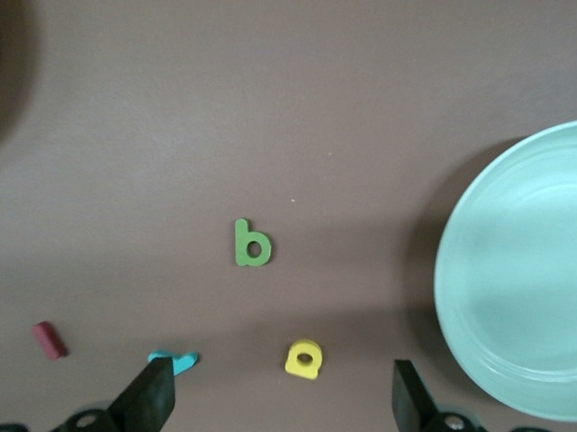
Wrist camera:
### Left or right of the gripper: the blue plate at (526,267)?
right

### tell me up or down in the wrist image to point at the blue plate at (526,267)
up

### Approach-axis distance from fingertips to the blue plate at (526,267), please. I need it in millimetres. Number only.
95

